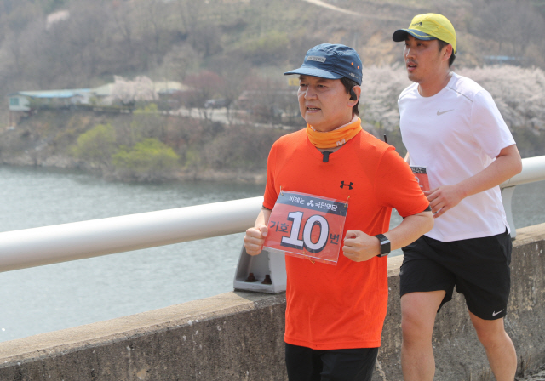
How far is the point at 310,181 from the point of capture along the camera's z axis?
10.8 feet

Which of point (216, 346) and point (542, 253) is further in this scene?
point (542, 253)

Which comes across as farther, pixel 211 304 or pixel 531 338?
pixel 531 338

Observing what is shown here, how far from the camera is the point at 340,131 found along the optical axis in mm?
3197

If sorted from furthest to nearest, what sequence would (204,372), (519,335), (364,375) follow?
(519,335)
(204,372)
(364,375)

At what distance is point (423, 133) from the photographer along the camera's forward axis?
428cm

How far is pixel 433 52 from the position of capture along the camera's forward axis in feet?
14.0

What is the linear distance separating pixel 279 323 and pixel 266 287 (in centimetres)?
18

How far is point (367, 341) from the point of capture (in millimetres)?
3189

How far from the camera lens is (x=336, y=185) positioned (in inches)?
126

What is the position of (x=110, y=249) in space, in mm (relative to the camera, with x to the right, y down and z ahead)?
(-532, 194, 3535)

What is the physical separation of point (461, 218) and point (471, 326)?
1.32m

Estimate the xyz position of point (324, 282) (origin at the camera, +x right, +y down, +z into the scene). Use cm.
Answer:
(16, 28, 325)

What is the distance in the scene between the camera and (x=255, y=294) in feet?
14.3

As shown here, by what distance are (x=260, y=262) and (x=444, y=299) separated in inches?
30.3

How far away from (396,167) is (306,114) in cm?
32

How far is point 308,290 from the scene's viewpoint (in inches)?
130

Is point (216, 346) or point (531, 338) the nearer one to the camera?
point (216, 346)

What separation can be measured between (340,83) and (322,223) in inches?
16.4

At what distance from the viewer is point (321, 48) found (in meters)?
3.20

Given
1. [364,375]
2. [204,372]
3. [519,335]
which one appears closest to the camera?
[364,375]

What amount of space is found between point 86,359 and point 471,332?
2588 mm

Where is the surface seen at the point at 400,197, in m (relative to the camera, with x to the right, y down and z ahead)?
(0.37, 0.02, 3.11)
